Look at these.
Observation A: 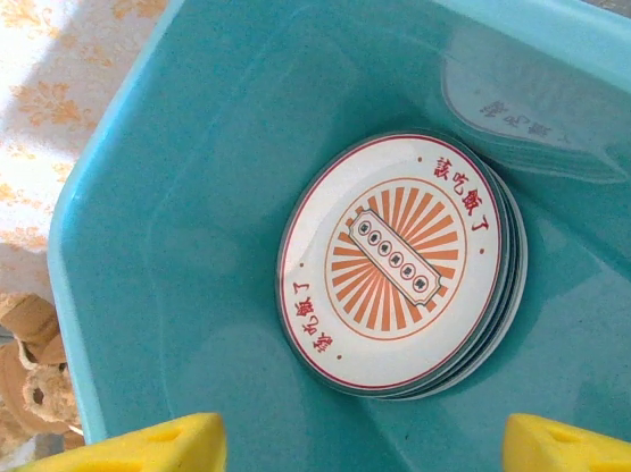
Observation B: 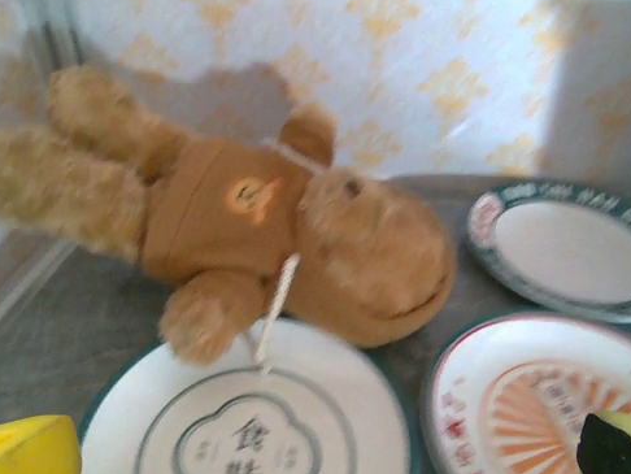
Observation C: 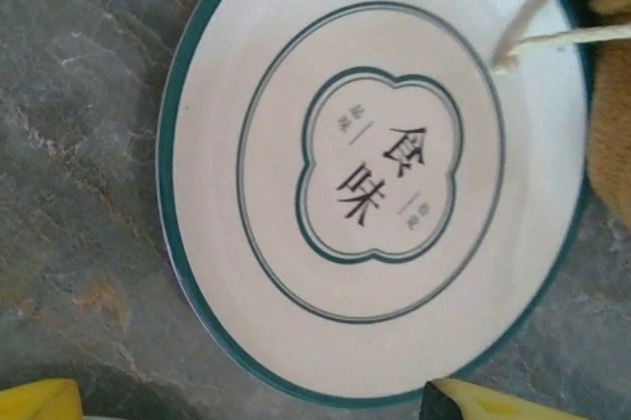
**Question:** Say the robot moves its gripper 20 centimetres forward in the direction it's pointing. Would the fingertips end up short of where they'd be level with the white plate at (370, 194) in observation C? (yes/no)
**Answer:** no

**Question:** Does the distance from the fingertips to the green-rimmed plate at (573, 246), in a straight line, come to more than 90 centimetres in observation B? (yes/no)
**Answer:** no

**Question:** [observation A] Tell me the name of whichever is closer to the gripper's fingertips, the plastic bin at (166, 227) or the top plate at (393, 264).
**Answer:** the top plate

